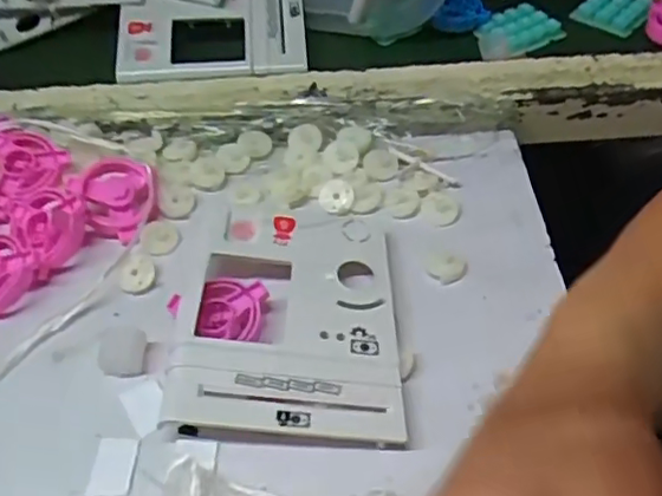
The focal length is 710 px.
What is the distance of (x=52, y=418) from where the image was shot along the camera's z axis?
1.207 ft

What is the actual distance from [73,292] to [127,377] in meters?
0.069

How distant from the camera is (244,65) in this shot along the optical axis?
537 mm

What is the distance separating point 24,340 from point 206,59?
0.256 meters

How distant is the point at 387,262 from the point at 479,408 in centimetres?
10.0

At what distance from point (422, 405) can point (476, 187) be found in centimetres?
16.0

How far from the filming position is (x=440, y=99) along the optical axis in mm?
500

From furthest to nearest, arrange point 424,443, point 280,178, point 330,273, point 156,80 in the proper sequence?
point 156,80 → point 280,178 → point 330,273 → point 424,443

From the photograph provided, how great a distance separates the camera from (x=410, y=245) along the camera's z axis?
432mm

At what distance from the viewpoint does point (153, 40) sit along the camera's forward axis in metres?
0.543

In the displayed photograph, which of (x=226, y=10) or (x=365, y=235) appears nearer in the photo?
(x=365, y=235)

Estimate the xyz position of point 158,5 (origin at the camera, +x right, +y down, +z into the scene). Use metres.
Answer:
(-0.135, -0.191, 0.557)

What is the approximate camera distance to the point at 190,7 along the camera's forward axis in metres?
0.557

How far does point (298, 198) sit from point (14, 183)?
0.181 metres

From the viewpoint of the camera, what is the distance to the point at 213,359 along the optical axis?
0.355 metres

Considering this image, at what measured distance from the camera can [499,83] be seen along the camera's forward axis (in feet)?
1.667

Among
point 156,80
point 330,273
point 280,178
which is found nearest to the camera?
point 330,273

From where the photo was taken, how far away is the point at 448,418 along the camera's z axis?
0.358 m

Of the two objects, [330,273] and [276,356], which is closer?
[276,356]

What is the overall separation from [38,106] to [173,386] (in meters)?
0.271

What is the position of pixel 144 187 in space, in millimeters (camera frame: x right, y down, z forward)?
(-119, -39, 454)

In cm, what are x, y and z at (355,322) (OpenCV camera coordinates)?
(1.3, 4.0, 37.7)

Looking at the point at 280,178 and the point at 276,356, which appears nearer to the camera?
the point at 276,356
